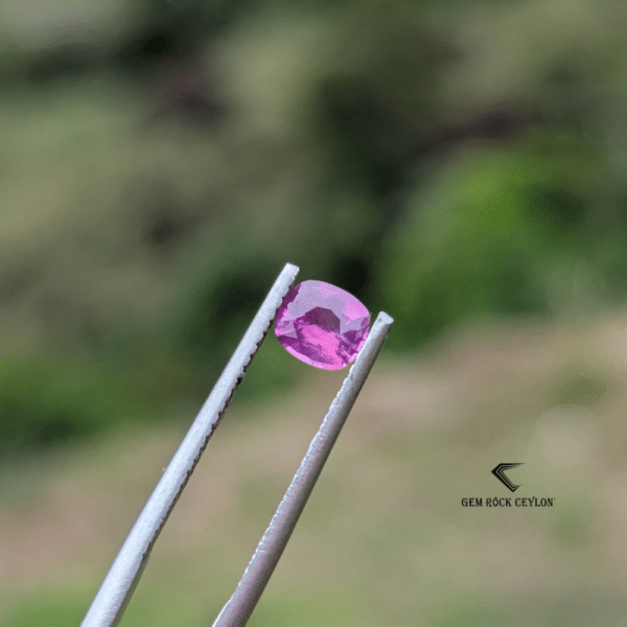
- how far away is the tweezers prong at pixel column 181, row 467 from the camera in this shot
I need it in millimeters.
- Around 58 mm.
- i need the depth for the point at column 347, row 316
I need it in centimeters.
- The camera is 6.1 cm from the point at column 347, row 316.
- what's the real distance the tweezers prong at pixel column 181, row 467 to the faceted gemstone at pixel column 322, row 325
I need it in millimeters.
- It's about 12 mm.
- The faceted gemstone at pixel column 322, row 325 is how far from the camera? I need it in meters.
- The camera is 0.061 m from the faceted gemstone at pixel column 322, row 325.
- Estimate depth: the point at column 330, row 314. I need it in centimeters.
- 6.1 cm, roughly.
